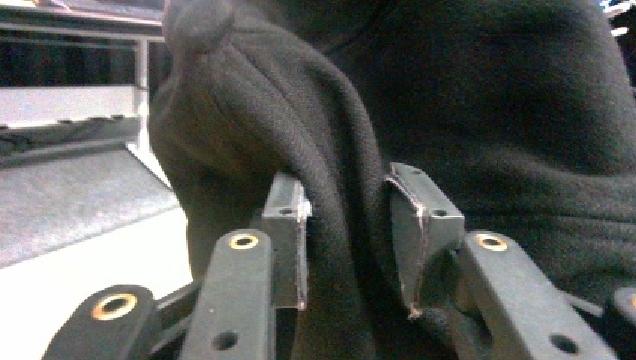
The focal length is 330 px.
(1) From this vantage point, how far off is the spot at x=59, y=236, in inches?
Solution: 45.5 in.
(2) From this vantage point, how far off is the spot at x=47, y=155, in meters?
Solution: 1.550 m.
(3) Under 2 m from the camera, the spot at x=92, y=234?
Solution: Yes.
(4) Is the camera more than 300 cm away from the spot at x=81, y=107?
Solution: No.
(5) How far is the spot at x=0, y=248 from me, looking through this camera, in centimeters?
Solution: 105.8 cm.
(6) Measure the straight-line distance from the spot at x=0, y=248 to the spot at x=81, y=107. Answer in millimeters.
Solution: 711 mm.
